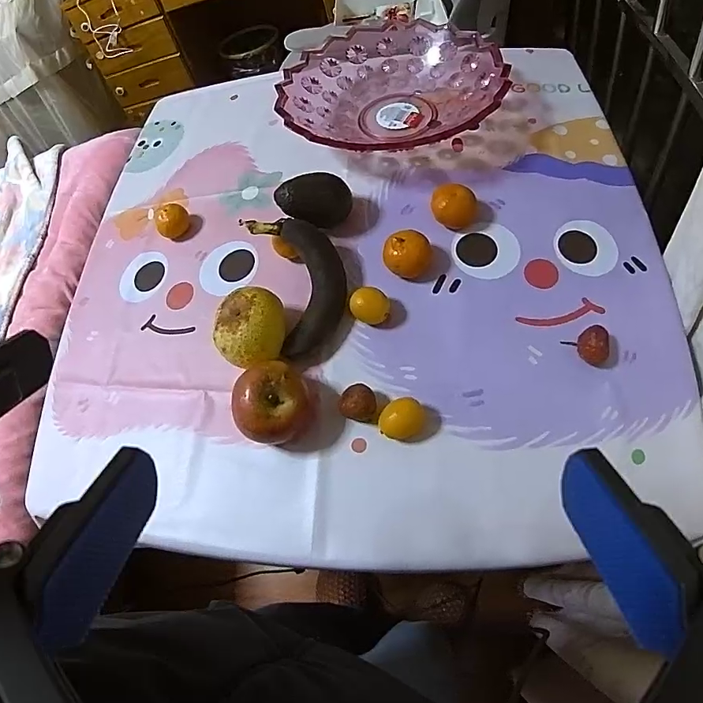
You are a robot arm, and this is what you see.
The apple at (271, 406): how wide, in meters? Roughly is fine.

Best guess: 0.06 m.

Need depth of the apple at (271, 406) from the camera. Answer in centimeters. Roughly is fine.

About 36 cm.

